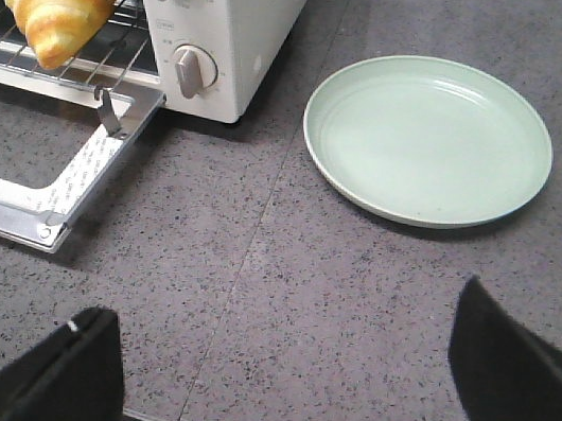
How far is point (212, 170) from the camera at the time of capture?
0.431 meters

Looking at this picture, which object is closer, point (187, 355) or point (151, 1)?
point (187, 355)

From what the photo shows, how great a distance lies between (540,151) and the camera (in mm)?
419

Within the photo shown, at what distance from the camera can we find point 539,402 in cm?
8.1

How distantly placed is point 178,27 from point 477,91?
272 millimetres

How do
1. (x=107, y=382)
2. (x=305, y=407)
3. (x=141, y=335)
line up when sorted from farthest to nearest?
(x=141, y=335) > (x=305, y=407) > (x=107, y=382)

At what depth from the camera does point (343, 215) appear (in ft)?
1.323

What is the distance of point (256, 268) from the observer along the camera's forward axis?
1.223ft

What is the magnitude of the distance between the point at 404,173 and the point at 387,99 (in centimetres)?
9.1

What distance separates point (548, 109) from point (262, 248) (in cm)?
30.5

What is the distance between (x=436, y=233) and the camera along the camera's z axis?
395mm

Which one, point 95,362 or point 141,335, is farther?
point 141,335

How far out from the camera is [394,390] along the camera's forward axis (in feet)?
1.052

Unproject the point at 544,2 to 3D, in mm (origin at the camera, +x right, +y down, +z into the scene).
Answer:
(304, -240, 607)

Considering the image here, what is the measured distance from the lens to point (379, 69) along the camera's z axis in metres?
0.485

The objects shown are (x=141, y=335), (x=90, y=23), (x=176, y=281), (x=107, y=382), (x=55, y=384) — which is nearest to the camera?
(x=55, y=384)

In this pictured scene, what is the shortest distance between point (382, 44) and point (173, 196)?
0.947 ft

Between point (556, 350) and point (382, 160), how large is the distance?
0.352 meters

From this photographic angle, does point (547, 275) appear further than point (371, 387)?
Yes

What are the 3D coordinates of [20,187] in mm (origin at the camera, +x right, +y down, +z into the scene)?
(-186, -17, 373)

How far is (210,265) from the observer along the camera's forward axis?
0.373m

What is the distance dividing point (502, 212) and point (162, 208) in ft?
0.822

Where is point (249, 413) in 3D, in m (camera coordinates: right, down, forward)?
(-0.018, 0.119, 0.311)
